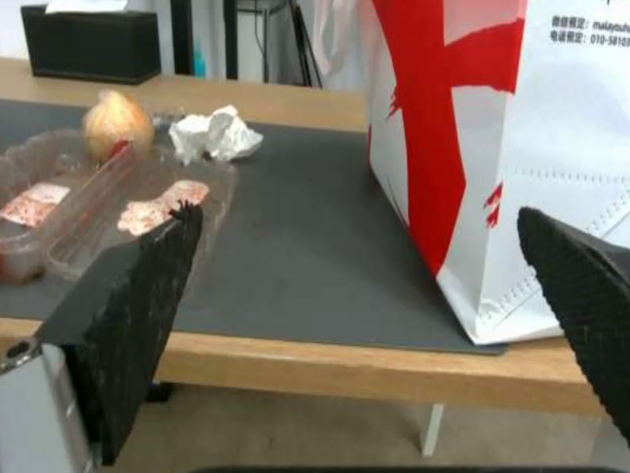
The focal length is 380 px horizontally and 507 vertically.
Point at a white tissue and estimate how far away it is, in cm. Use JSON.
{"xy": [221, 133], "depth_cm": 46.7}
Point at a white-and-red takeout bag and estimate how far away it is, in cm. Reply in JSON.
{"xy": [536, 64], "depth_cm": 22.0}
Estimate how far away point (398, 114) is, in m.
0.31
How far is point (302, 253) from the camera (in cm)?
34.1
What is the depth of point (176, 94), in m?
0.74
